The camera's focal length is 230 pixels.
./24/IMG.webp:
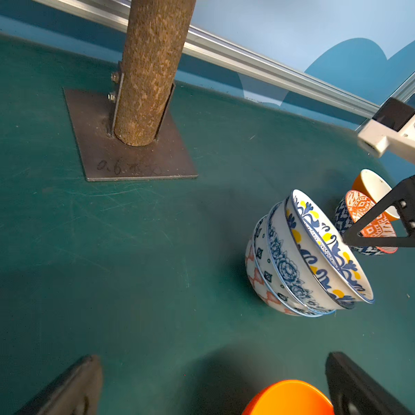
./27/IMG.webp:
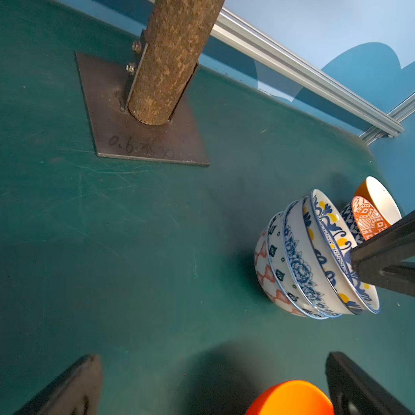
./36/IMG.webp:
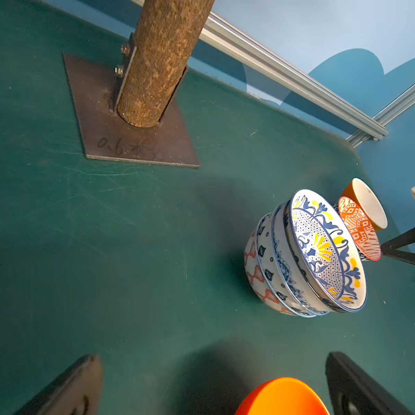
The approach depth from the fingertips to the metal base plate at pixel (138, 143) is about 0.214 m.
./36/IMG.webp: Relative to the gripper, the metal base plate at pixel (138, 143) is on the left.
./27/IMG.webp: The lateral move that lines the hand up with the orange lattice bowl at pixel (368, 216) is 0.278 m right.
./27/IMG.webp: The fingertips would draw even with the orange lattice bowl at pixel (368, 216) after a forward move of 0.318 m.
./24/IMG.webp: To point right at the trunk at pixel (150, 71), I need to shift 0.062 m left and 0.108 m up.
